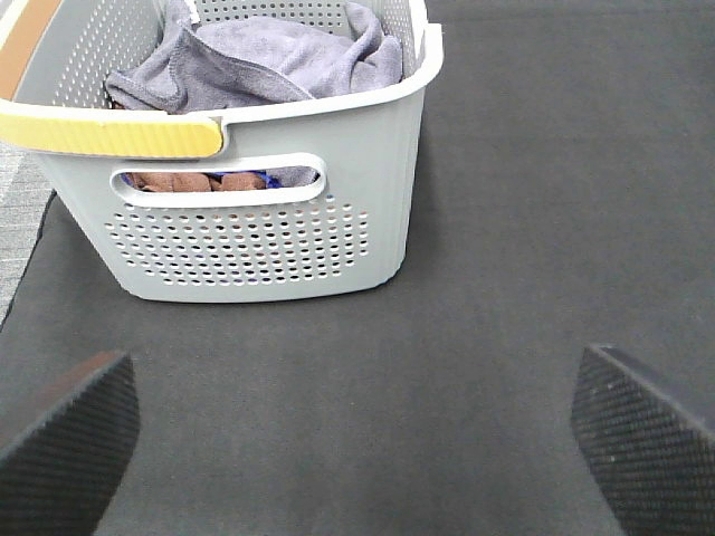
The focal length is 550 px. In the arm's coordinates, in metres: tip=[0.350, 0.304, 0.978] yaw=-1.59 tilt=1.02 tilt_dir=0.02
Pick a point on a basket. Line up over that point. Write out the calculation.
Basket: at (256, 240)
Going straight down, the gripper lands: below the image
Gap right in the image ≈ -0.070 m
Gap up in the image ≈ 0.174 m
Image right, in the arm's axes = (cos(yaw), sin(yaw)) = (cos(-1.59), sin(-1.59)) = (-0.019, -1.000)
Image up, in the arm's axes = (-sin(yaw), cos(yaw)) = (1.000, -0.019)
Move = gap right × image right + gap up × image up = -0.070 × (-0.019, -1.000) + 0.174 × (1.000, -0.019) = (0.175, 0.067) m
Goal = tip + move = (0.350, 0.304) + (0.175, 0.067) = (0.525, 0.371) m
Length of the move = √(0.175² + 0.067²) = 0.187 m
Lined up before moving (within 0.02 m)? 0.187 ≥ 0.02, so no
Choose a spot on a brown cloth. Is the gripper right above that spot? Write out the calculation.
Brown cloth: at (184, 182)
Going straight down, the gripper lands: below the image
Gap right in the image ≈ -0.142 m
Gap up in the image ≈ 0.257 m
Image right, in the arm's axes = (cos(yaw), sin(yaw)) = (cos(-1.59), sin(-1.59)) = (-0.019, -1.000)
Image up, in the arm's axes = (-sin(yaw), cos(yaw)) = (1.000, -0.019)
Move = gap right × image right + gap up × image up = -0.142 × (-0.019, -1.000) + 0.257 × (1.000, -0.019) = (0.260, 0.137) m
Goal = tip + move = (0.350, 0.304) + (0.260, 0.137) = (0.610, 0.441) m
Length of the move = √(0.260² + 0.137²) = 0.294 m
Lined up (within 0.02 m)? 0.294 ≥ 0.02, so no
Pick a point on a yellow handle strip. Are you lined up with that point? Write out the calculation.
Yellow handle strip: at (112, 133)
Going straight down, the gripper lands: below the image
Gap right in the image ≈ -0.124 m
Gap up in the image ≈ 0.165 m
Image right, in the arm's axes = (cos(yaw), sin(yaw)) = (cos(-1.59), sin(-1.59)) = (-0.019, -1.000)
Image up, in the arm's axes = (-sin(yaw), cos(yaw)) = (1.000, -0.019)
Move = gap right × image right + gap up × image up = -0.124 × (-0.019, -1.000) + 0.165 × (1.000, -0.019) = (0.167, 0.121) m
Goal = tip + move = (0.350, 0.304) + (0.167, 0.121) = (0.517, 0.425) m
Length of the move = √(0.167² + 0.121²) = 0.206 m
Lined up (within 0.02 m)? 0.206 ≥ 0.02, so no
